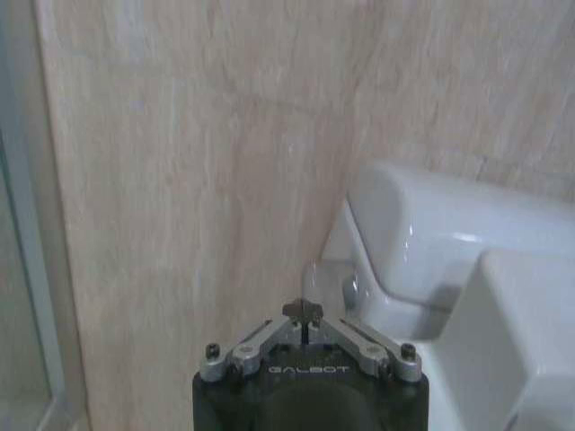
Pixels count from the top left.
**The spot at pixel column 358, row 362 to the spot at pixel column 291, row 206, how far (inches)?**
11.0 in

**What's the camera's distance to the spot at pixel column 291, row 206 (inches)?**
16.1 in

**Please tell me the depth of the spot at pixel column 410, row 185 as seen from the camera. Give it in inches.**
11.0 in

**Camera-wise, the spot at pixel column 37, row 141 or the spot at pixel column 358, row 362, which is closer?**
the spot at pixel column 358, row 362

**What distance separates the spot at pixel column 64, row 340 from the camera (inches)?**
17.6 in

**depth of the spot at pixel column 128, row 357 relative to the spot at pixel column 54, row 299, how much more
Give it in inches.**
3.7 in

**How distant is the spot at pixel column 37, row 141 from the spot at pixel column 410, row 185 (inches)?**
16.7 in

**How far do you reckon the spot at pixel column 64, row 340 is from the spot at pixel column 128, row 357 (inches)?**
3.9 in

